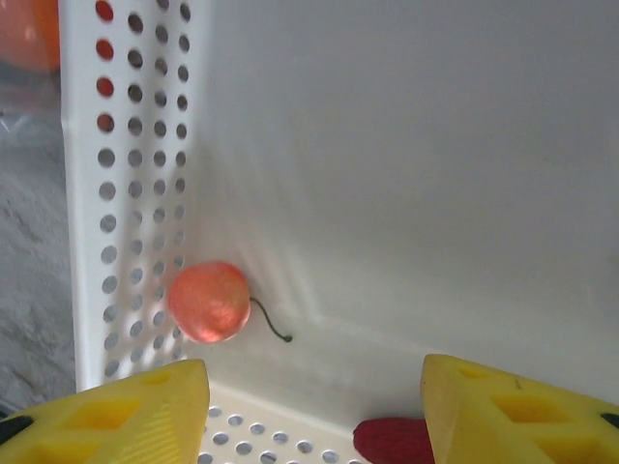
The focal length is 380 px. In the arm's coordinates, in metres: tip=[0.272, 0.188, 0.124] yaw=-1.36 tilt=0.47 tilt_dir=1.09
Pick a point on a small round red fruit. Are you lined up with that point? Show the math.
Small round red fruit: pixel (207, 302)
Spot straight below the gripper: (391, 271)
Error right in the image ~ -0.085 m
Error up in the image ~ -0.012 m
Image right, in the arm's axes = (cos(yaw), sin(yaw)) = (cos(-1.36), sin(-1.36)) = (0.209, -0.978)
Image up, in the arm's axes = (-sin(yaw), cos(yaw)) = (0.978, 0.209)
Move = error right * image right + error up * image up = -0.085 * (0.209, -0.978) + (-0.012) * (0.978, 0.209) = (-0.030, 0.081) m
Goal = tip + move = (0.272, 0.188) + (-0.030, 0.081) = (0.242, 0.269) m
Length of the move = sqrt((-0.030)**2 + 0.081**2) = 0.086 m
Lined up (within 0.02 m)? 0.086 >= 0.02, so no
